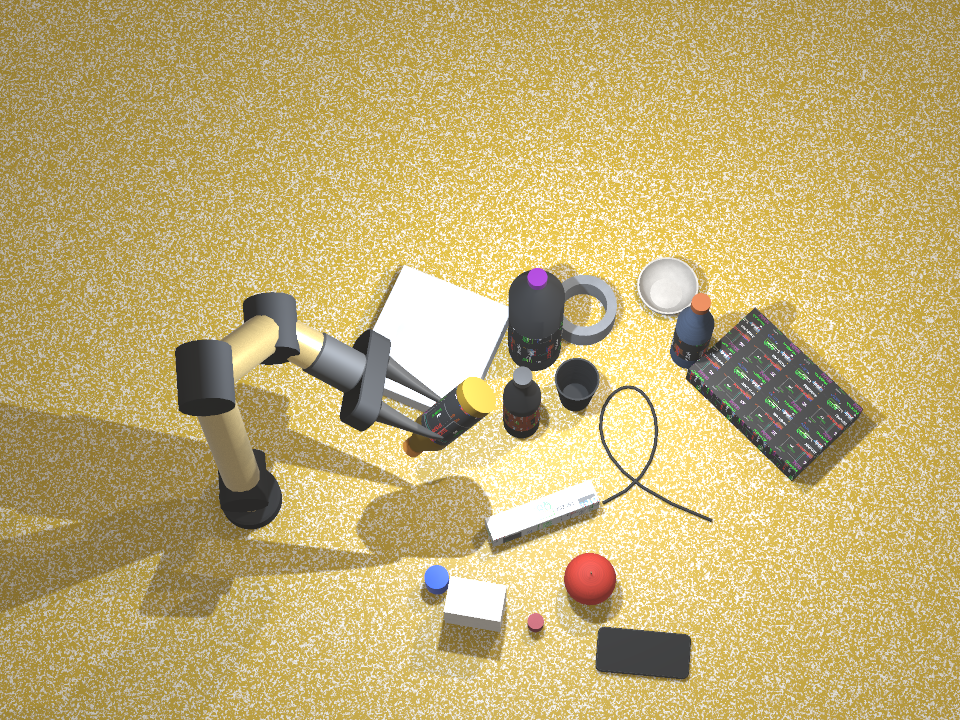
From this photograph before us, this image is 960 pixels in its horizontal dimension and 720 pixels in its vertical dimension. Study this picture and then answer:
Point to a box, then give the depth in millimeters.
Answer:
(542, 513), 3105 millimeters

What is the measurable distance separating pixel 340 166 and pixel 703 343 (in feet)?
2.341

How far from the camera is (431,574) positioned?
3076 millimetres

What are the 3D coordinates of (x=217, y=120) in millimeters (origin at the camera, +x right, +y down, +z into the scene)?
(-457, -417, 3389)

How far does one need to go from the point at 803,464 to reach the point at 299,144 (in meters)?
1.023

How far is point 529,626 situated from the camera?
306.4 centimetres

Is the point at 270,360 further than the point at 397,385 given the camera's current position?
No

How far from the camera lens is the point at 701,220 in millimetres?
3315

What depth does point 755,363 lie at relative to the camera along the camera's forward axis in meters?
3.176

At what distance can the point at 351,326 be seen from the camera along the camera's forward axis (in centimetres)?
325.9

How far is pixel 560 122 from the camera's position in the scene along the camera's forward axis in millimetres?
3379

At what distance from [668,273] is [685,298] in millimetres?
52

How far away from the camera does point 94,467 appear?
10.445 feet

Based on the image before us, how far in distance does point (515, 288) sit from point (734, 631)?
0.647m

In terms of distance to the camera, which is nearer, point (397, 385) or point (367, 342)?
point (367, 342)

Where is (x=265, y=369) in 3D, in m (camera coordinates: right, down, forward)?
(-0.357, 0.016, 3.236)

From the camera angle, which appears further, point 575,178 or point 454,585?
point 575,178

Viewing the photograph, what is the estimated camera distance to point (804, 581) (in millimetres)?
3107
